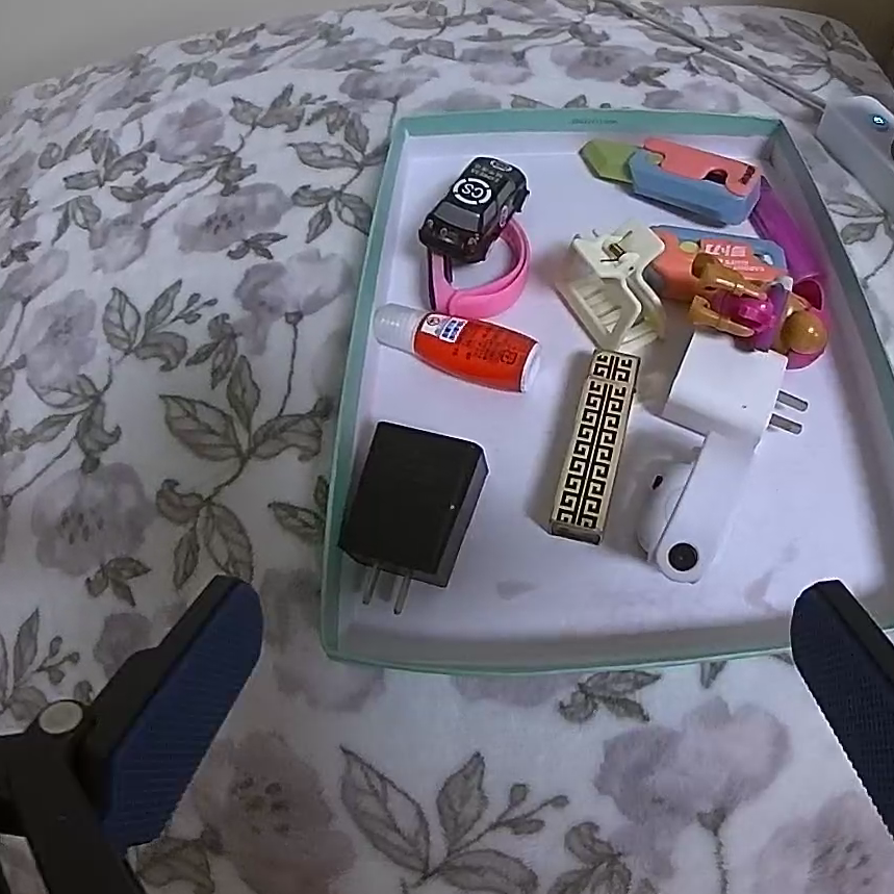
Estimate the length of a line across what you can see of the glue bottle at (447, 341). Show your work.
Actual size ~ 7.8 cm
Opposite edges: (373, 316), (537, 371)
Size in pixels = sqrt((537 - 373)**2 + (371 - 316)**2) = 173 px
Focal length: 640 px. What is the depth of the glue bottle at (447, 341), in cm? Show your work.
Distance = focal length * actual size / size in pixels = 640 * 7.8 / 173 = 28.9 cm
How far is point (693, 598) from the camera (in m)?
0.226
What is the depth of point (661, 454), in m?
0.258
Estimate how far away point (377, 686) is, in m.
0.214
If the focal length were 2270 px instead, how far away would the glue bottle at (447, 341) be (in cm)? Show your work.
Distance = focal length * actual size / size in pixels = 2270 * 7.8 / 173 = 102.3 cm
